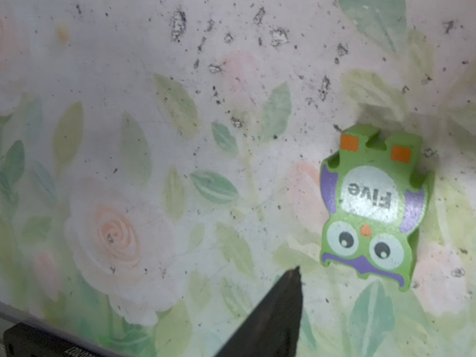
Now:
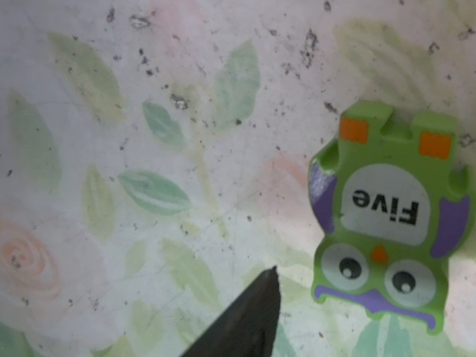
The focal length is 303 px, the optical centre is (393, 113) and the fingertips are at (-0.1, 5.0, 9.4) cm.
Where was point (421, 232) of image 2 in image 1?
[393, 213]
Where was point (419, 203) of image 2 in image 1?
[391, 193]
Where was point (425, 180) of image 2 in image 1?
[395, 177]
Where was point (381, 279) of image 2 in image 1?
[366, 248]
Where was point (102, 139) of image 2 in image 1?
[181, 147]
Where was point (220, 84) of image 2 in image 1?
[265, 110]
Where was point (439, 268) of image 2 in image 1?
[406, 241]
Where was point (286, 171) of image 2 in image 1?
[306, 173]
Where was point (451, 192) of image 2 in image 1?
[412, 185]
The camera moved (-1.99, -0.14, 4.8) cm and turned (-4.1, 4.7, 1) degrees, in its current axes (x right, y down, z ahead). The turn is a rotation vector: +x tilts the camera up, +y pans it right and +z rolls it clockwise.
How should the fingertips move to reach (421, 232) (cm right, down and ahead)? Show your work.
In image 1: (393, 213)
Lens distortion: small
Corrected for the turn = (393, 213) rotated by (4.1, -4.7, -1) degrees = (370, 190)
Shift in x = 370 - 421 = -51 px
Pixels from centre = 370 - 393 = -23 px
Depth = (focal length * move right - pixels from centre * move ahead) / shift = (303 * (-1.99) - (-23) * 4.8) / (-51) = (-602.97 - (-110.4)) / (-51) = -492.57 / (-51) = 9.7 cm
Right of the camera ≈ 0.9 cm
Down from the camera ≈ 3.5 cm
Offset = (right, down, depth) - fingertips = (0.9, 3.5, 9.7) - (-0.1, 5.0, 9.4) = (1.0, -1.5, 0.3) cm
Between the fingers? maybe
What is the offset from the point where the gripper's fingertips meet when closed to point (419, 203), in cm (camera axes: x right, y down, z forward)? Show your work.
In image 1: (391, 193)
Lens distortion: small
Corrected for the turn = (391, 193) rotated by (4.1, -4.7, -1) degrees = (367, 171)
Shift in x = 367 - 419 = -52 px
Pixels from centre = 367 - 393 = -26 px
Depth = (focal length * move right - pixels from centre * move ahead) / shift = (303 * (-1.99) - (-26) * 4.8) / (-52) = (-602.97 - (-124.8)) / (-52) = -478.17 / (-52) = 9.2 cm
Right of the camera ≈ 0.8 cm
Down from the camera ≈ 2.5 cm
Offset = (right, down, depth) - fingertips = (0.8, 2.5, 9.2) - (-0.1, 5.0, 9.4) = (0.9, -2.5, -0.2) cm
Between the fingers? no
